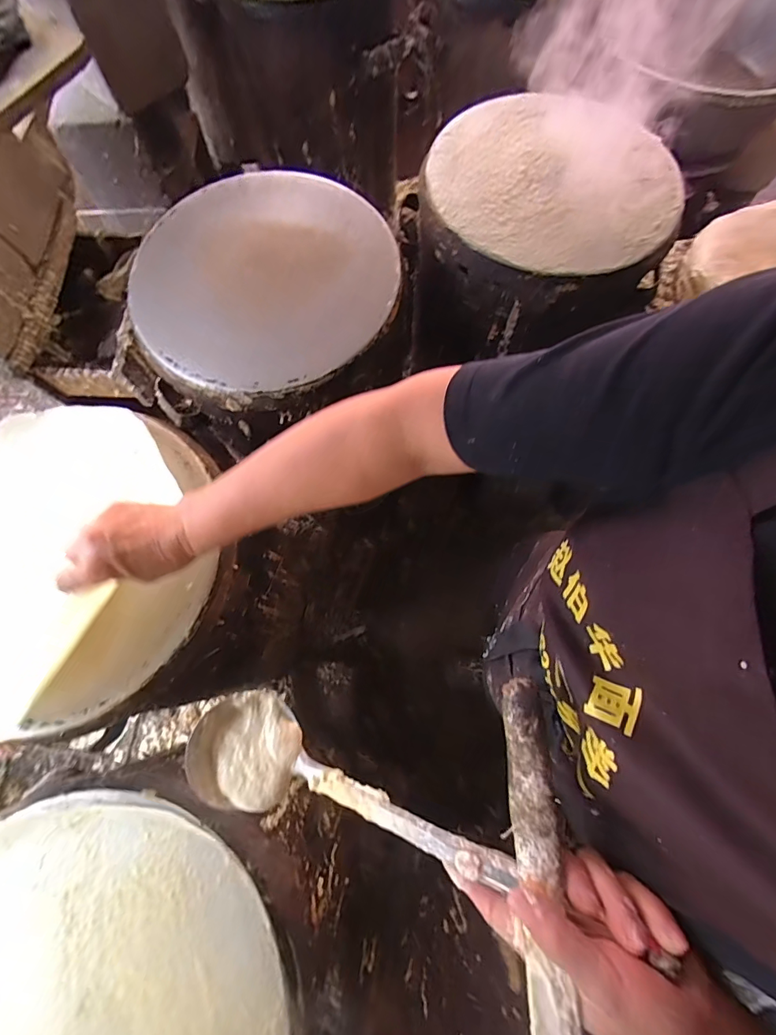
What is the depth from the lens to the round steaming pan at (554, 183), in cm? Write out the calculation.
Opposite edges: (423, 183), (684, 185)
Physical size parallel to the image plane: about 39.0 cm
Size in the image = sqrt((684 - 423)^2 + (185 - 183)^2) = 261 px
Focal length: about 430 px
Depth = focal length * physical size / size in the image = 430 * 39.0 / 261 = 64.3 cm
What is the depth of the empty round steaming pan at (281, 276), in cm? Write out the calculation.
Opposite edges: (127, 289), (400, 289)
Physical size parallel to the image plane: about 39.8 cm
Size in the image = 400 - 127 = 273 px
Depth = focal length * physical size / size in the image = 430 * 39.8 / 273 = 62.7 cm
